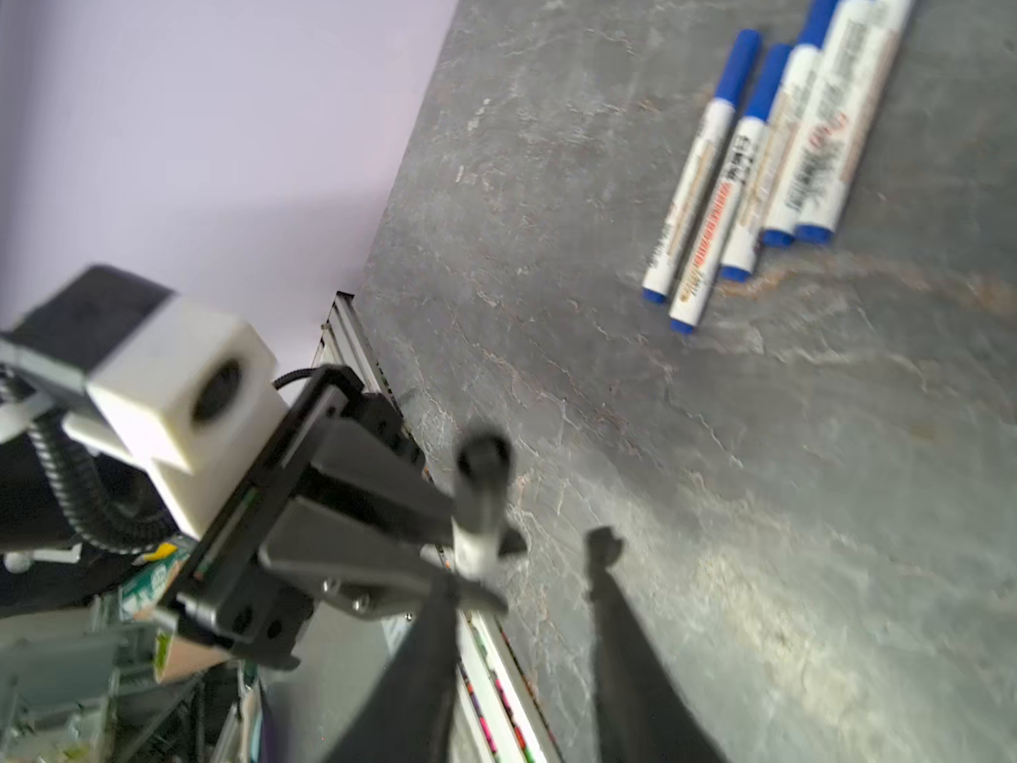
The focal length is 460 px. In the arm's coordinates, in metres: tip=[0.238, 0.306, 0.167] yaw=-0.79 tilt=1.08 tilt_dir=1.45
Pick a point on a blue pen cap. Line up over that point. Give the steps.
Blue pen cap: pixel (774, 62)
Where the gripper would land: (799, 541)
Offset right in the picture ~ 0.027 m (measured in the arm's xy plane; from this camera angle, the point appears left of the landing spot)
Offset up in the picture ~ 0.204 m
Picture right, in the arm's axes = (cos(yaw), sin(yaw)) = (cos(-0.79), sin(-0.79)) = (0.704, -0.710)
Picture up, in the arm's axes = (-sin(yaw), cos(yaw)) = (0.710, 0.704)
Move = offset right * picture right + offset up * picture up = 0.027 * (0.704, -0.710) + 0.204 * (0.710, 0.704) = (0.164, 0.124) m
New position = tip + move = (0.238, 0.306) + (0.164, 0.124) = (0.402, 0.430) m
Length of the move = sqrt(0.164**2 + 0.124**2) = 0.206 m
Lined up before the move (within 0.02 m)? 0.206 >= 0.02, so no
